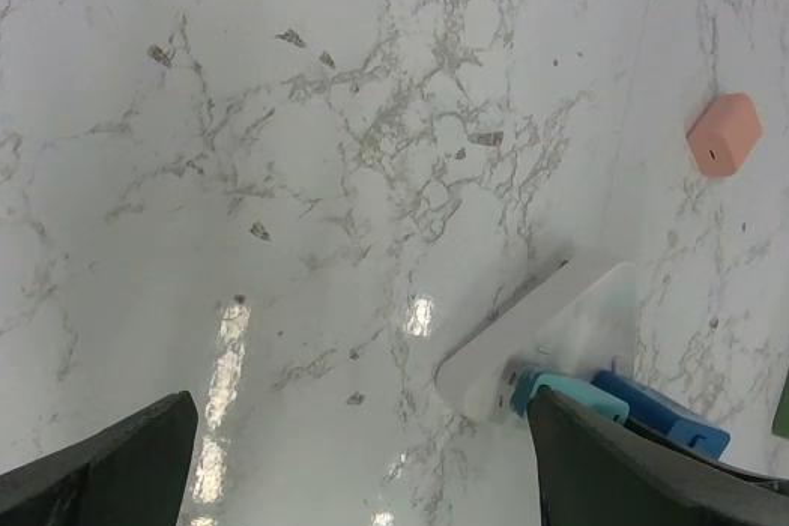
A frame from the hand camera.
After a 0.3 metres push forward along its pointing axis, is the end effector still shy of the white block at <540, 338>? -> no
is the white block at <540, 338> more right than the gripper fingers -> yes
